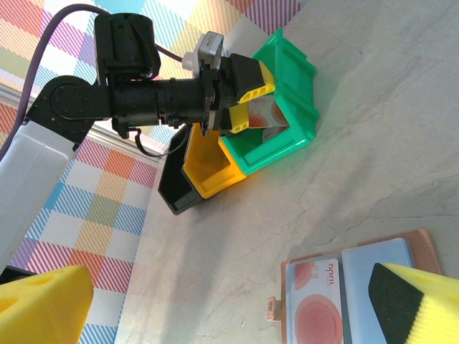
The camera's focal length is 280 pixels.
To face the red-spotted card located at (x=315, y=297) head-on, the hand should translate 3 inches right and 6 inches down.
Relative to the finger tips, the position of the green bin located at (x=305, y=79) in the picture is higher.
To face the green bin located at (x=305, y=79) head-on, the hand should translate 4 inches right and 1 inch up.
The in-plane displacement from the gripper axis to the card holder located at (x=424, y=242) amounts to 6 inches right and 3 inches down.
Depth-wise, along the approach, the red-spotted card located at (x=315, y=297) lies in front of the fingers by 5 inches.
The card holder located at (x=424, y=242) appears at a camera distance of 8 inches.
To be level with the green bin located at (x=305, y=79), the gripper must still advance 14 inches.
